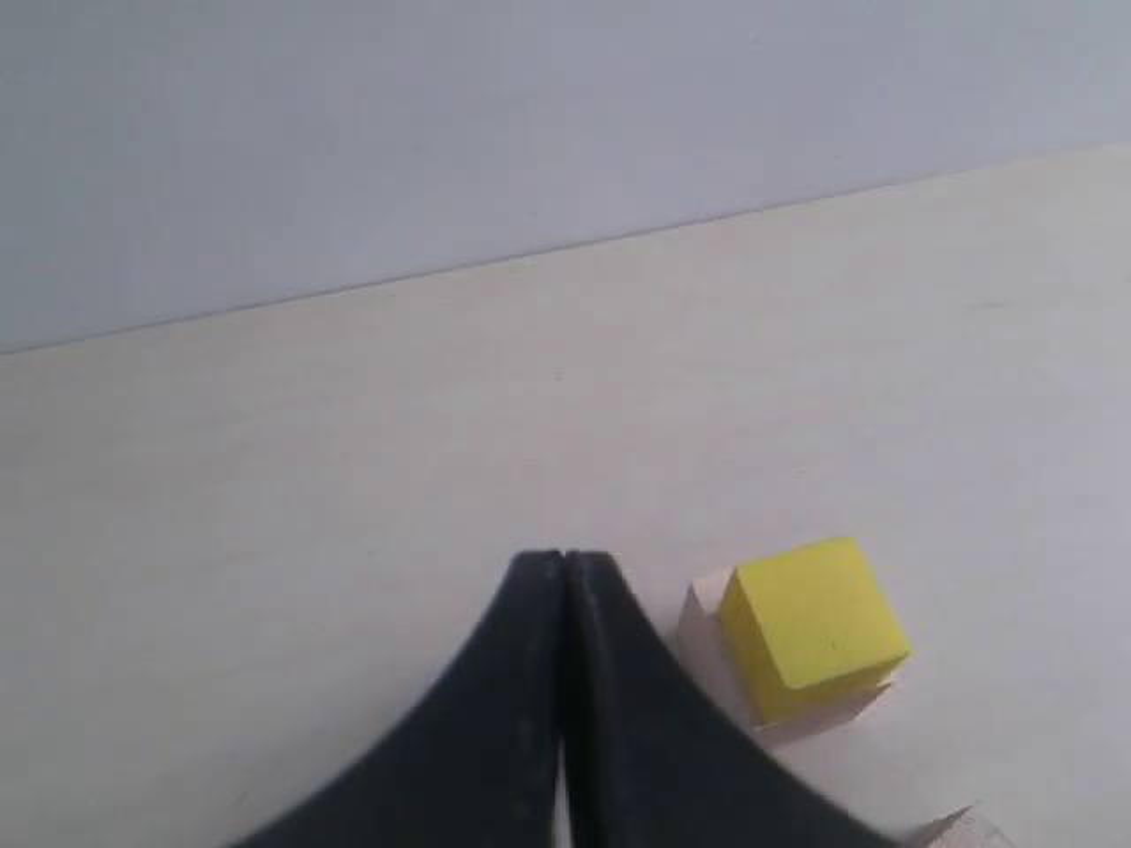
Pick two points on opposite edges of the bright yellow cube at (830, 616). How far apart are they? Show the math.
Actual span ≈ 7.5 cm
Edge pixels: (738, 656), (882, 594)
Apparent span = √((882 − 738)² + (656 − 594)²) = 157 px
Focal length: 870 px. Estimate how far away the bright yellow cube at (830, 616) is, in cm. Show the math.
Distance from the camera = focal length × actual span / apparent span = 870 × 7.5 / 157 = 41.6 cm
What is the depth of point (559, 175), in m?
0.652
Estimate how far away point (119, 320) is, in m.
0.666
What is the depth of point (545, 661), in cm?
8.7
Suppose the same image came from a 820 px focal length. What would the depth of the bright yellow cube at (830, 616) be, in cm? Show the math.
Distance from the camera = focal length × actual span / apparent span = 820 × 7.5 / 157 = 39.2 cm
